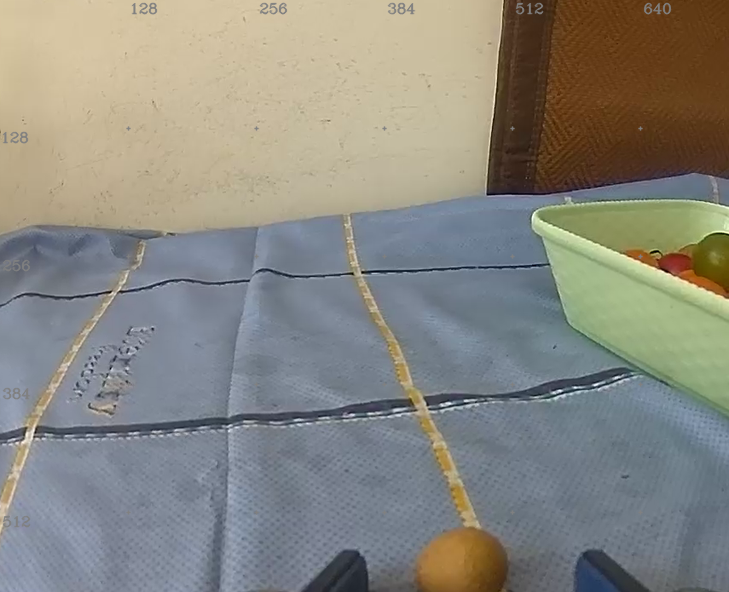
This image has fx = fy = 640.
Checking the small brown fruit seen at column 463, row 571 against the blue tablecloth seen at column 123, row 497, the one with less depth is the small brown fruit.
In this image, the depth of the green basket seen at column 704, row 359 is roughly 22.2 cm.
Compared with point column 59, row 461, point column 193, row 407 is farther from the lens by 3.3 cm.
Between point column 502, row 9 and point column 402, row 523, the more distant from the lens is point column 502, row 9.
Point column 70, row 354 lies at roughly 29.1 cm from the camera.
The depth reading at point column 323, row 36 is 43.2 cm.
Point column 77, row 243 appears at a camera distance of 44.5 cm.
